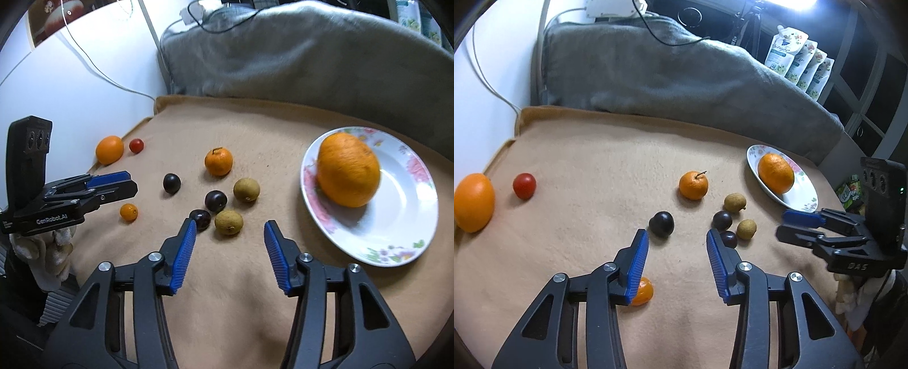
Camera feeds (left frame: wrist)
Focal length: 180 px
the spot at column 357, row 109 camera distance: 19.9cm
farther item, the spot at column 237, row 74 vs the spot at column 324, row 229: the spot at column 237, row 74
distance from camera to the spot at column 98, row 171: 34.5cm
